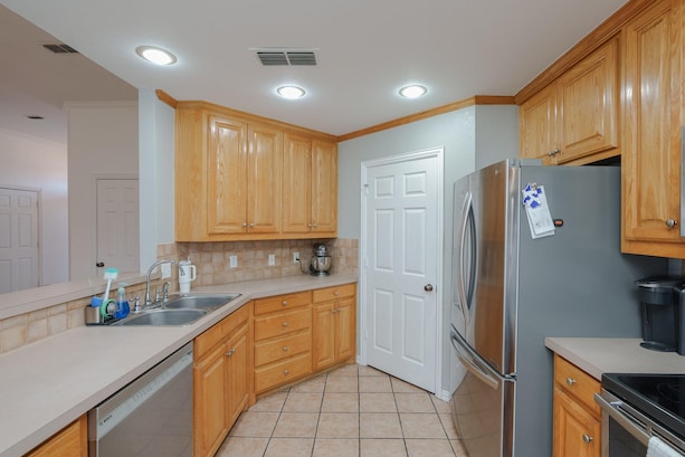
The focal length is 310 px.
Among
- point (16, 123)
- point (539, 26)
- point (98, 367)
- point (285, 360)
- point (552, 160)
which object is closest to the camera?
point (98, 367)

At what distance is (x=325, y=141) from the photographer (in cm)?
339

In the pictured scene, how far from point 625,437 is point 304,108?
2670 millimetres

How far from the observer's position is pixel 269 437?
7.05ft

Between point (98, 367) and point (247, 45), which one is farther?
point (247, 45)

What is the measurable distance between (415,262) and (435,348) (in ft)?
2.41

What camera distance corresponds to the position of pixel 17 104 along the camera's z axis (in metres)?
3.51

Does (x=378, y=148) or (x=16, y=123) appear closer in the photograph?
(x=378, y=148)

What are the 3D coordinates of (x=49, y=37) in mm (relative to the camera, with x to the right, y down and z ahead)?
(-1957, -1280, 2140)

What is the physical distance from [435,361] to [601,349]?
1442mm

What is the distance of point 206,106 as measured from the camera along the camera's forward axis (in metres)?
2.52

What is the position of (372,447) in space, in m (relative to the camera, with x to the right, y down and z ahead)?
(0.20, 1.42, 2.04)

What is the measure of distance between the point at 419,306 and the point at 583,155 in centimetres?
165

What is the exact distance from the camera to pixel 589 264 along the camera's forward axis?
149 cm

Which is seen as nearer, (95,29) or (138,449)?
(138,449)

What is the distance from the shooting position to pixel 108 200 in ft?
11.7

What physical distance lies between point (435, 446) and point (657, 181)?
192 cm

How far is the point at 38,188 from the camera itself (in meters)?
5.00

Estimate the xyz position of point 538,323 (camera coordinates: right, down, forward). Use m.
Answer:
(0.95, 0.46, 1.51)

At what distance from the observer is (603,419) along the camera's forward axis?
1153 millimetres

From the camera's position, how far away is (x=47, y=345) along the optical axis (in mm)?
1441

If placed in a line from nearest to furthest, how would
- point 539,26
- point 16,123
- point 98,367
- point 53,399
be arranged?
point 53,399 < point 98,367 < point 539,26 < point 16,123

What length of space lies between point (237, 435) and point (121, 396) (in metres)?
1.32
